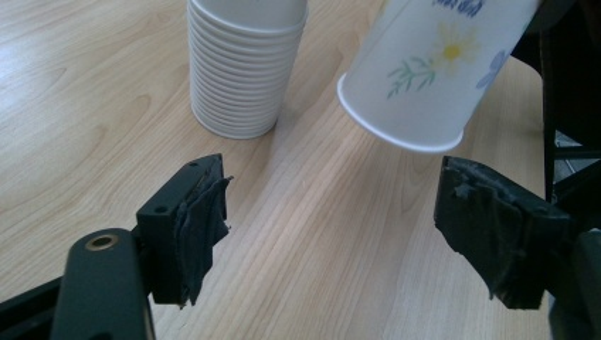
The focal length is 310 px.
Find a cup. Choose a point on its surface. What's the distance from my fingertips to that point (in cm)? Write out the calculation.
Where the fingertips would meet: at (328, 187), depth ≈ 11.2 cm
Cup: at (437, 47), depth ≈ 11.9 cm
Ahead = object depth − fingertip depth = 11.9 − 11.2 = 0.7 cm
Right of the fingertips ≈ 4.4 cm
Down from the fingertips ≈ -5.4 cm
Straight-line distance = √(ahead² + right² + down²) = √(0.7² + 4.4² + (-5.4)²) = 7.0 cm
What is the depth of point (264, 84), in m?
0.201
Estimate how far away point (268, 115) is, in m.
0.234
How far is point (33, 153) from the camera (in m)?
0.196
